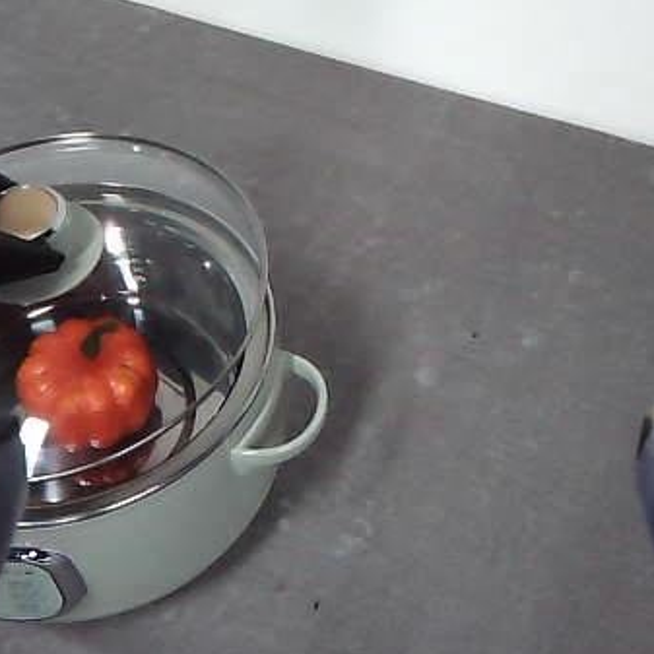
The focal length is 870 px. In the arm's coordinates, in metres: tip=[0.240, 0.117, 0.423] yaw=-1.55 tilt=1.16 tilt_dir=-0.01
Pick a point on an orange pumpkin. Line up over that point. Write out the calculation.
Orange pumpkin: pixel (86, 383)
Spot straight below the gripper: below the image
Gap right in the image ≈ -0.118 m
Gap up in the image ≈ 0.232 m
Image right, in the arm's axes = (cos(yaw), sin(yaw)) = (cos(-1.55), sin(-1.55)) = (0.021, -1.000)
Image up, in the arm's axes = (-sin(yaw), cos(yaw)) = (1.000, 0.021)
Move = gap right × image right + gap up × image up = -0.118 × (0.021, -1.000) + 0.232 × (1.000, 0.021) = (0.230, 0.123) m
Goal = tip + move = (0.240, 0.117) + (0.230, 0.123) = (0.470, 0.240) m
Length of the move = √(0.230² + 0.123²) = 0.261 m
Already lined up (within 0.02 m)? 0.261 ≥ 0.02, so no
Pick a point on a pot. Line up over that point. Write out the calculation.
Pot: pixel (163, 534)
Spot straight below the gripper: below the image
Gap right in the image ≈ -0.063 m
Gap up in the image ≈ 0.148 m
Image right, in the arm's axes = (cos(yaw), sin(yaw)) = (cos(-1.55), sin(-1.55)) = (0.021, -1.000)
Image up, in the arm's axes = (-sin(yaw), cos(yaw)) = (1.000, 0.021)
Move = gap right × image right + gap up × image up = -0.063 × (0.021, -1.000) + 0.148 × (1.000, 0.021) = (0.147, 0.066) m
Goal = tip + move = (0.240, 0.117) + (0.147, 0.066) = (0.387, 0.183) m
Length of the move = √(0.147² + 0.066²) = 0.161 m
Already lined up (within 0.02 m)? 0.161 ≥ 0.02, so no
